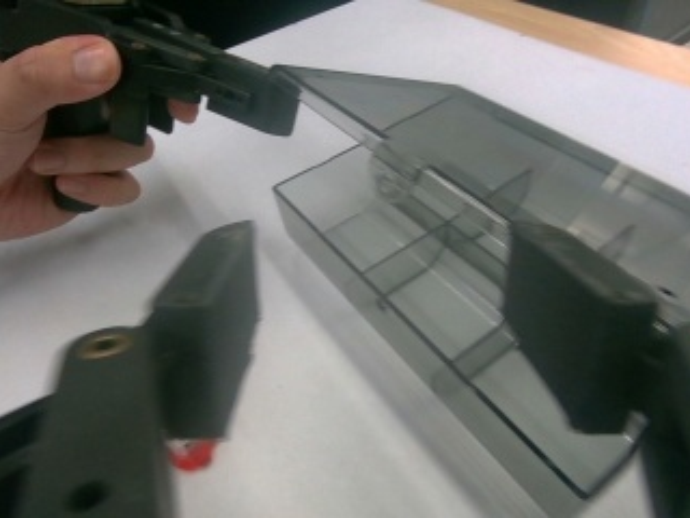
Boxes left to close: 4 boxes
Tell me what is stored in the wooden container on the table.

The container is clear plastic, not wooden.

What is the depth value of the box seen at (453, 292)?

229 millimetres.

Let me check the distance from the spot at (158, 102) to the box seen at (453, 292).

172 millimetres.

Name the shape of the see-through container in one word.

Rectangular

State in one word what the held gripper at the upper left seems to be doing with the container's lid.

Opening

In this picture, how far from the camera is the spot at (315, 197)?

250 millimetres.

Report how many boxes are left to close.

There are 4 boxes left to close.

